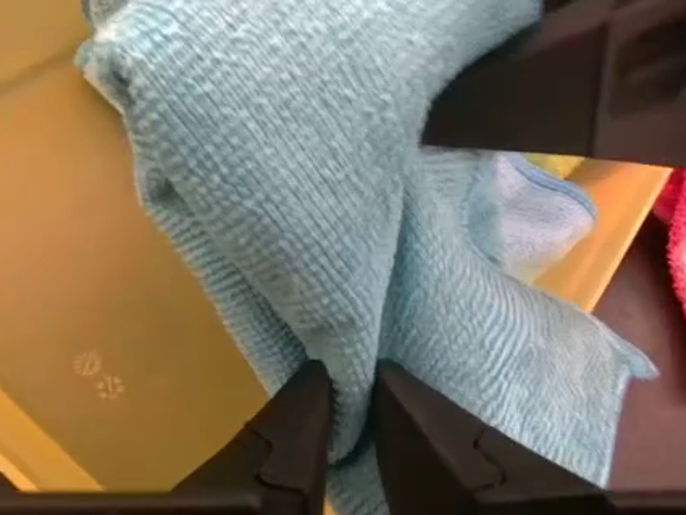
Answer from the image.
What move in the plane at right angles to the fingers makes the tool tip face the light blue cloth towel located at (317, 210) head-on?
left by 0.3 inches, up by 1.5 inches
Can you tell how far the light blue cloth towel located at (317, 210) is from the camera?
3.8 inches
